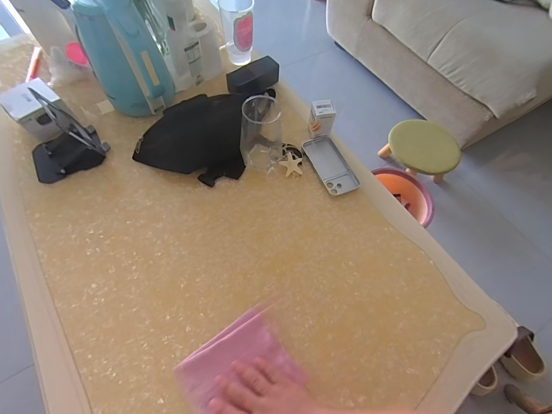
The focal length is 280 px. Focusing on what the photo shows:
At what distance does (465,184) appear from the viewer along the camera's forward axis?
1169 mm

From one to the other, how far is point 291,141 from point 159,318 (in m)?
0.463

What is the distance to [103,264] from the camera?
0.519 m

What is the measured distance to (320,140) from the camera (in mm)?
670

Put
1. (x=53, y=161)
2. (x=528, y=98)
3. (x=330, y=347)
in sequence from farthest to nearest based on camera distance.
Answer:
1. (x=528, y=98)
2. (x=53, y=161)
3. (x=330, y=347)

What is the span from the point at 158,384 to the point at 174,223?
0.272 meters

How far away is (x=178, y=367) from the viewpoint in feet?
1.402

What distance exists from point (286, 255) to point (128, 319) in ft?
0.944

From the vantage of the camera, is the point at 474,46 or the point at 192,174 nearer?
the point at 192,174

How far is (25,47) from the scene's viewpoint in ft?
2.965

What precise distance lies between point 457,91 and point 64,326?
4.692 ft

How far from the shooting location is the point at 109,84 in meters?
0.660

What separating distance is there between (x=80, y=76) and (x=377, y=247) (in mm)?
905

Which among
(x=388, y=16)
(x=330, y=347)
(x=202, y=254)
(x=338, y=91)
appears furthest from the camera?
(x=338, y=91)

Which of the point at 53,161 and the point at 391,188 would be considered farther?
the point at 391,188

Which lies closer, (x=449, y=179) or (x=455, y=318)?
(x=455, y=318)

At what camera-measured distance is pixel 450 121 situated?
4.024ft

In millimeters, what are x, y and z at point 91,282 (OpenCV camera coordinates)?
(-326, 134, 504)

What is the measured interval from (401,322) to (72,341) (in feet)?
1.761

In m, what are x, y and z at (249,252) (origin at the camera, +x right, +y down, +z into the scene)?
(-0.050, 0.086, 0.531)

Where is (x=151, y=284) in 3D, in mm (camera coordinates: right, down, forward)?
(-219, 137, 502)

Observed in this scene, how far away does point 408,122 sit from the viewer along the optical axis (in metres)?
1.060

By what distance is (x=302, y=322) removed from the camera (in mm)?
472
